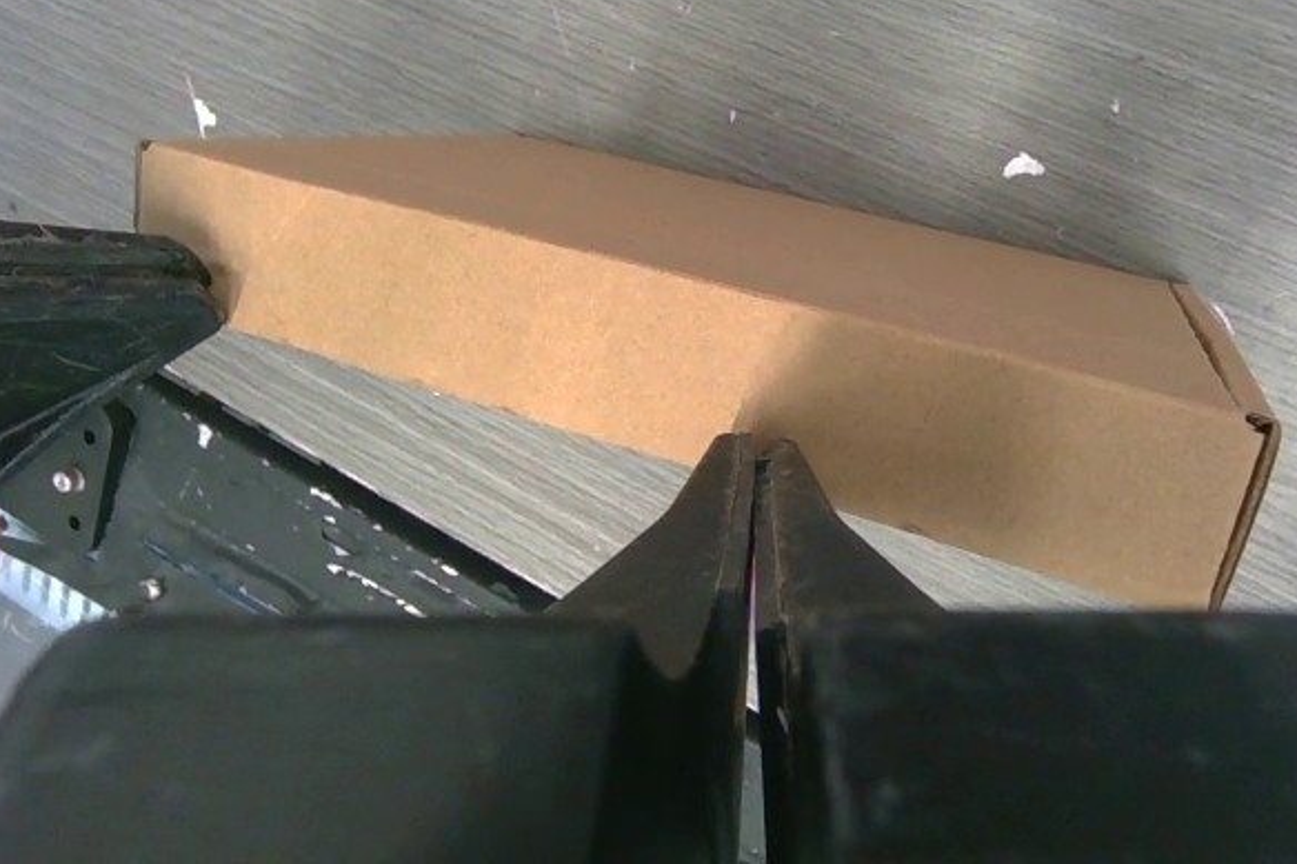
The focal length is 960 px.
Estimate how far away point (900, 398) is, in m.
0.142
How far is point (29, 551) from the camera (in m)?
0.398
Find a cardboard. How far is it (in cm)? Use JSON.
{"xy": [1007, 387], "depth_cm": 13.7}
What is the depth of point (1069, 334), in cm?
16.2
